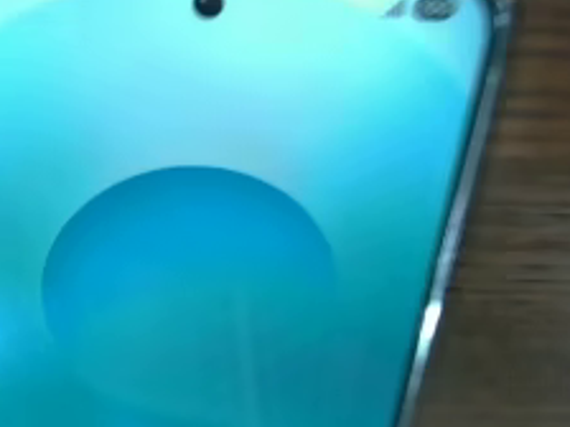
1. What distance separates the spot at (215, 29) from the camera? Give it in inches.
3.8 inches
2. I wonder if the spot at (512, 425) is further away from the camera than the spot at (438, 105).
Yep
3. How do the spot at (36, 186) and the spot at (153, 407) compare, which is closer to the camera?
The spot at (36, 186)
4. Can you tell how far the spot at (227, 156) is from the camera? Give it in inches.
4.1 inches
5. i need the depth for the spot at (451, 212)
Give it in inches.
4.5 inches
